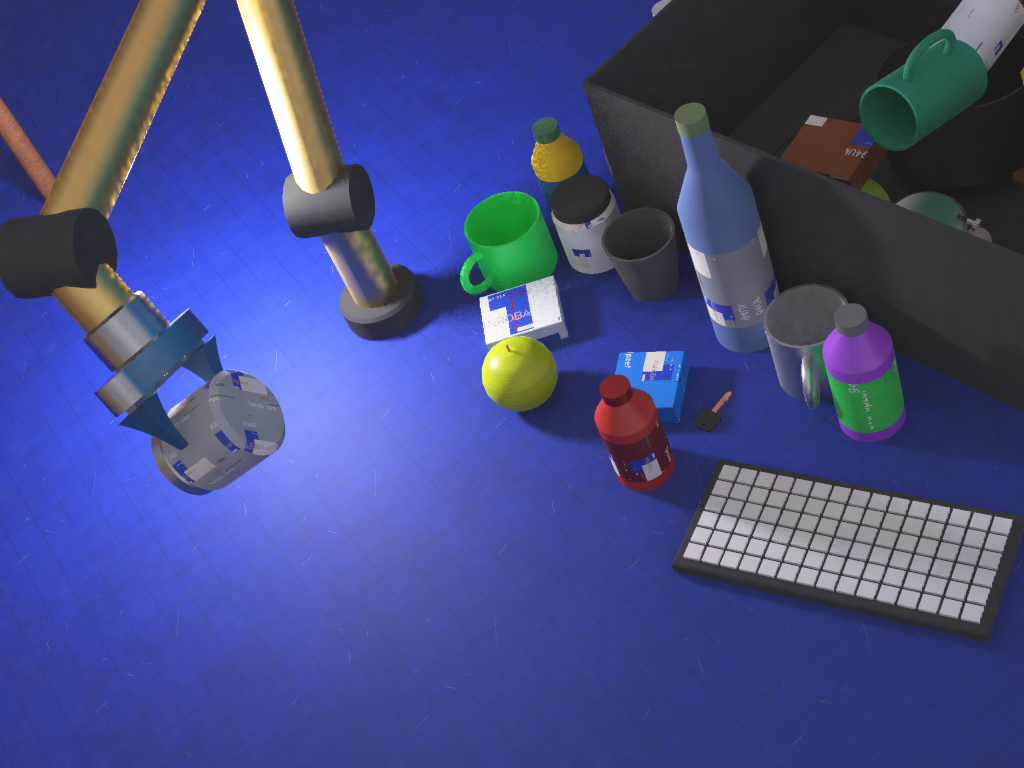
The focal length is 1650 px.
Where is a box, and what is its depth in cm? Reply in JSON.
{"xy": [524, 313], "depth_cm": 183.3}
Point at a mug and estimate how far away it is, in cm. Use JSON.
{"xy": [515, 256], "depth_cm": 185.4}
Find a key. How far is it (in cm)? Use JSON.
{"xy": [711, 416], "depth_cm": 169.1}
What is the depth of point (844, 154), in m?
1.72
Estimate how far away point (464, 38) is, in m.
2.25
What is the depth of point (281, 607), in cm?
170.1
